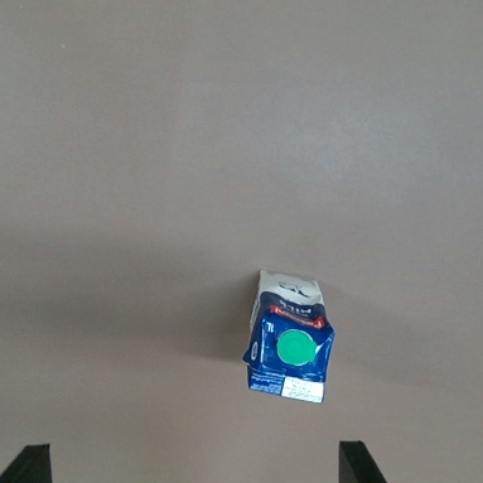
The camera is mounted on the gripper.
Operator: How much farther forward along the tool axis is the dark blue milk carton at [288, 353] than the fingertips? A rough figure will do.
Robot: 28 centimeters
Operator: What's the left-right separation from the fingertips to the dark blue milk carton at [288, 353]? A rough figure will do.
Robot: 7 centimeters right
